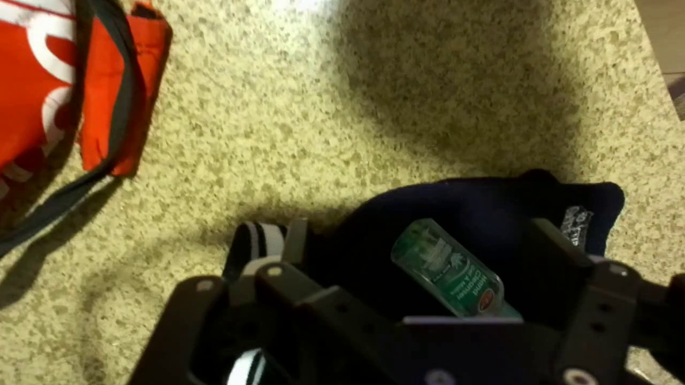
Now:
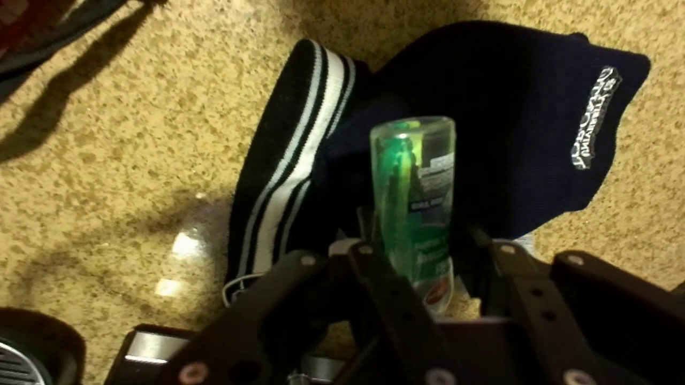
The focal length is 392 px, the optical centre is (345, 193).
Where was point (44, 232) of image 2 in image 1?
[19, 376]
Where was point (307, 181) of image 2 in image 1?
hidden
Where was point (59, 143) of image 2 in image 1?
[35, 297]
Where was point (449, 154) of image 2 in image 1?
moved
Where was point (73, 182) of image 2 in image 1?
[47, 332]
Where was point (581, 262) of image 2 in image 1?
on the gripper
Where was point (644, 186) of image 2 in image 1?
hidden
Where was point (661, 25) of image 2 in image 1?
[650, 169]
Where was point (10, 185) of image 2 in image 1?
out of view
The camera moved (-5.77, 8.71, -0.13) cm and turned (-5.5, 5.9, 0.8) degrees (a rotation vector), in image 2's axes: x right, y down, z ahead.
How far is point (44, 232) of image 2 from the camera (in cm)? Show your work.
In image 1: (19, 376)
Lens distortion: small
Without the rotation = (19, 376) rotated by (5.5, -5.9, -0.8) degrees = (-37, 352)
Shift in y = 352 - 232 = 120 px
Pixels from centre = 352 - 193 = 159 px
Depth = (focal length * move down - pixels from centre * move ahead) / shift = (392 * 8.71 - 159 * (-0.13)) / 120 = (3414.32 - (-20.67)) / 120 = 3434.99 / 120 = 28.6 cm
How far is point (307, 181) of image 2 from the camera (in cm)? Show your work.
In image 1: hidden, so can't triangulate
Estimated depth ≈ 28.9 cm
